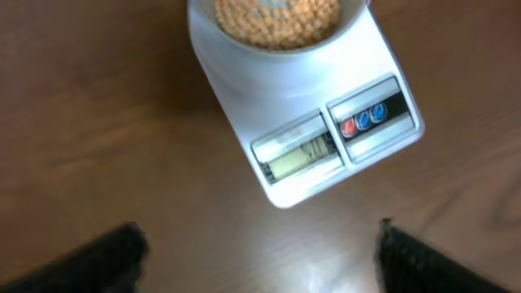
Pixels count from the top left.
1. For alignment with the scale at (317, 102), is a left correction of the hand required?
no
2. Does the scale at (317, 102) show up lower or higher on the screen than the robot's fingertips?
higher
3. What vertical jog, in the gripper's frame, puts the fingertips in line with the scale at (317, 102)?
up: 0.3 in
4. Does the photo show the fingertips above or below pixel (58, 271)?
above
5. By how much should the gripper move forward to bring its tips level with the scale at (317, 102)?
5.8 in
